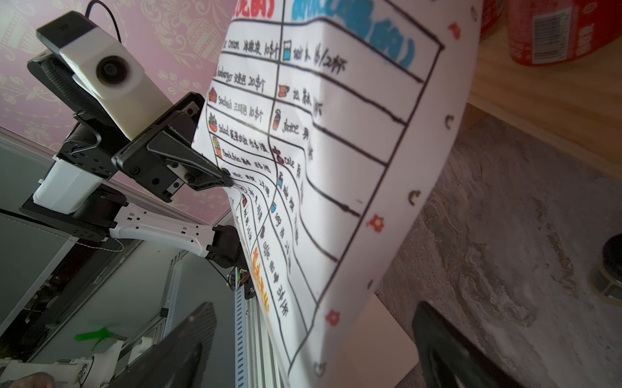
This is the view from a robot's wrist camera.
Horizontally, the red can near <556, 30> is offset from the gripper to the right.
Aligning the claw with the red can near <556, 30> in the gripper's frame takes 167 mm right and 113 mm up.
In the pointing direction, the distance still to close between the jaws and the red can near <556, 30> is 119 mm.
